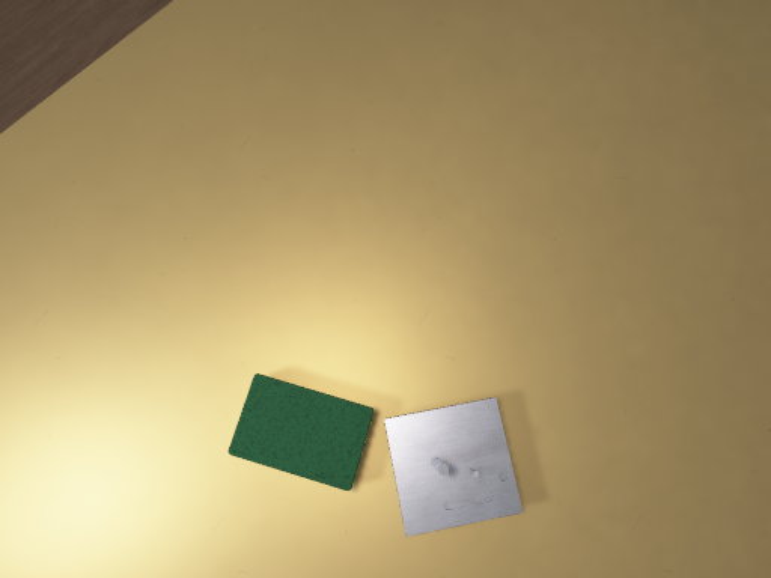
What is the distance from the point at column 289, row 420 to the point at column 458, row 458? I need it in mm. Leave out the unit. 144
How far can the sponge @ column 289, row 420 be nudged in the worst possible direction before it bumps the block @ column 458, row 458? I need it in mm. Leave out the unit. 10
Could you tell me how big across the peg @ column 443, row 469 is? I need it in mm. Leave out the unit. 8
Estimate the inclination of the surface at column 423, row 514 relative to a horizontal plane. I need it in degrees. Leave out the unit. 0
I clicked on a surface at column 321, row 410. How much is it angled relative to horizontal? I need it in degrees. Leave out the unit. 0
